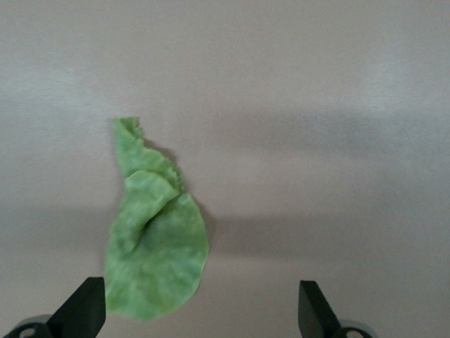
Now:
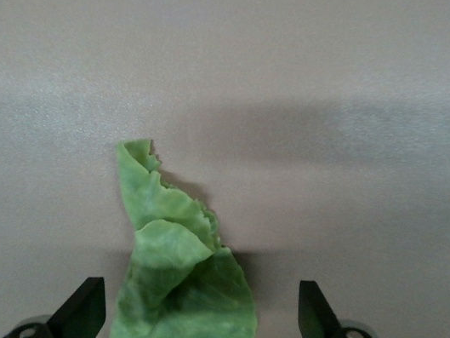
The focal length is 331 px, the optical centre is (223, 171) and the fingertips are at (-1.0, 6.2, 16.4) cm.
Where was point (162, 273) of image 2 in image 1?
[142, 208]
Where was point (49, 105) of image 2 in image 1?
[64, 91]
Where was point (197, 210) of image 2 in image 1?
[168, 166]
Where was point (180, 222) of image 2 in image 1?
[156, 172]
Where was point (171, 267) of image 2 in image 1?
[148, 203]
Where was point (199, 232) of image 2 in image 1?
[169, 180]
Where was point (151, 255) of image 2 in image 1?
[135, 195]
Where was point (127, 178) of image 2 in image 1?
[120, 142]
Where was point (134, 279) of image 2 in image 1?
[123, 213]
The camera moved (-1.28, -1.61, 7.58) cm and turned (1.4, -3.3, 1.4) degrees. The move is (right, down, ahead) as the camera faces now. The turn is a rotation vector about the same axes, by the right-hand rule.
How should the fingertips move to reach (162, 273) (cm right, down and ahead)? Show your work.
In image 1: (142, 208)
Lens distortion: small
Without the rotation = (142, 208) rotated by (-1.4, 3.3, -1.4) degrees = (163, 217)
Parallax in y = 217 - 273 = -56 px
Pixels from centre = 217 - 171 = 46 px
Depth = (focal length * move down - pixels from centre * move ahead) / parallax = (331 * (-1.61) - 46 * 7.58) / (-56) = (-532.91 - 348.68) / (-56) = -881.59 / (-56) = 15.7 cm
Right of the camera = (x - centre x) * depth / focal length = (162 - 223) * 15.7 / 331 = -2.9 cm
Down from the camera = (y - centre y) * depth / focal length = (273 - 171) * 15.7 / 331 = 4.8 cm
Offset = (right, down, depth) - fingertips = (-2.9, 4.8, 15.7) - (-1.0, 6.2, 16.4) = (-1.9, -1.4, -0.7) cm
Between the fingers? maybe
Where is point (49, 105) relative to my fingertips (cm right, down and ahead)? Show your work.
In image 1: (64, 91)
Lens distortion: small
Without the rotation = (64, 91) rotated by (-1.4, 3.3, -1.4) degrees = (86, 105)
Parallax in x = 86 - 49 = 37 px
Pixels from centre = 86 - 223 = -137 px
Depth = (focal length * move right - pixels from centre * move ahead) / parallax = (331 * (-1.28) - (-137) * 7.58) / 37 = (-423.68 - (-1038.46)) / 37 = 614.78 / 37 = 16.6 cm
Right of the camera = (x - centre x) * depth / focal length = (49 - 223) * 16.6 / 331 = -8.7 cm
Down from the camera = (y - centre y) * depth / focal length = (105 - 171) * 16.6 / 331 = -3.3 cm
Offset = (right, down, depth) - fingertips = (-8.7, -3.3, 16.6) - (-1.0, 6.2, 16.4) = (-7.7, -9.5, 0.2) cm
Between the fingers? no
